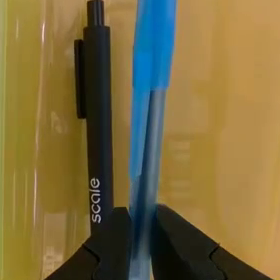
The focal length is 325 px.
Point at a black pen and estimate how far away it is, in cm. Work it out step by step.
Pixel: (95, 122)
Opposite edges: (77, 114), (111, 114)
Span in pixels = 111 − 77 = 34 px
True span ≈ 1.2 cm
Depth = focal length × true span ÷ span in pixels = 325 × 1.2 ÷ 34 = 11.5 cm
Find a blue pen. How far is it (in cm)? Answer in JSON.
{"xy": [152, 102], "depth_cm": 9.4}
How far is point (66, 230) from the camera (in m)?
0.12
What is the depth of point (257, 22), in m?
0.14
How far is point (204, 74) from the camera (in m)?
0.14
